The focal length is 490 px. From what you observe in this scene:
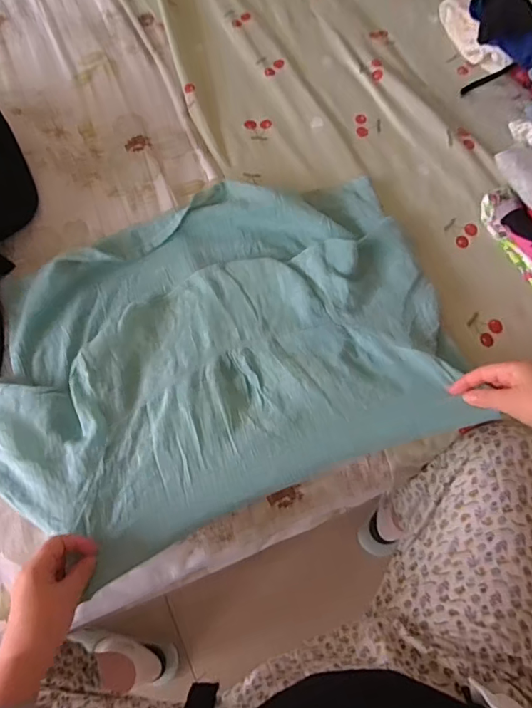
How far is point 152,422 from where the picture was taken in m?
0.566

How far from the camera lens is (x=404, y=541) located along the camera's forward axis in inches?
23.61

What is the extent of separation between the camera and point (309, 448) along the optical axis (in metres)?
0.556

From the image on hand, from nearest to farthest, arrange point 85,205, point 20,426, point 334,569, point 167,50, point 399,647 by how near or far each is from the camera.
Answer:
point 399,647 → point 20,426 → point 85,205 → point 167,50 → point 334,569

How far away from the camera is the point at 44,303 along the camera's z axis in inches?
24.47

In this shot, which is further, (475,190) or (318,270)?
(475,190)

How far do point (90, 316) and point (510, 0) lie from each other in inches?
30.39

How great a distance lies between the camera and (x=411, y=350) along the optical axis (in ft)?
2.007

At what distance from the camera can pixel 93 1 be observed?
0.925 metres

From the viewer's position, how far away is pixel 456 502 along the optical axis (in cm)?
58.6

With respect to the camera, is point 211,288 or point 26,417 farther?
point 211,288

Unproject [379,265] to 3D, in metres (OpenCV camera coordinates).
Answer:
(0.149, -0.117, 0.686)

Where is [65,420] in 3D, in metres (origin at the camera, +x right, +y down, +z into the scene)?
(-0.237, 0.079, 0.560)

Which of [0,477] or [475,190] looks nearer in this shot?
[0,477]

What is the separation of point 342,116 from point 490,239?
12.20 inches

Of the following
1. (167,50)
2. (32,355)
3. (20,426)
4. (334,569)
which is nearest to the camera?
(20,426)

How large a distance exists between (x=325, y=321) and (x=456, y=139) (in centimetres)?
40.2

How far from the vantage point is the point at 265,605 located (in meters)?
1.014

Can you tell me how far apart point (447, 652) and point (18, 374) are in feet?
1.857

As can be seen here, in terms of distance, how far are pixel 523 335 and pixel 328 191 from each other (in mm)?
337

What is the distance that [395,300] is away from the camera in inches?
25.83

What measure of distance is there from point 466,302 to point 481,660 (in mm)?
421

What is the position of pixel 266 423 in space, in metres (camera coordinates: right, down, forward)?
(-0.001, 0.082, 0.569)
